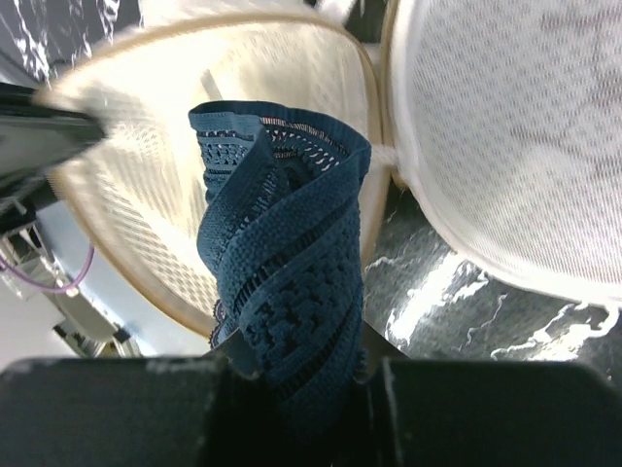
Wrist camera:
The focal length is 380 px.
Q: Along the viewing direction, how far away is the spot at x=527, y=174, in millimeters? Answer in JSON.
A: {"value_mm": 152}
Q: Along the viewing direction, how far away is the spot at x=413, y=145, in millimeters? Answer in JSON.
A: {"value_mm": 172}
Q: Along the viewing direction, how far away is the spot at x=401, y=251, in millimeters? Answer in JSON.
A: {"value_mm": 215}
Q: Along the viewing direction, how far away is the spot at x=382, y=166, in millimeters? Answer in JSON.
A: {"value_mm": 175}
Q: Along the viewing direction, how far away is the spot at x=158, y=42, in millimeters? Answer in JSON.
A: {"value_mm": 133}
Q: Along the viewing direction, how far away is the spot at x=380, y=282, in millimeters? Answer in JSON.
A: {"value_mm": 239}
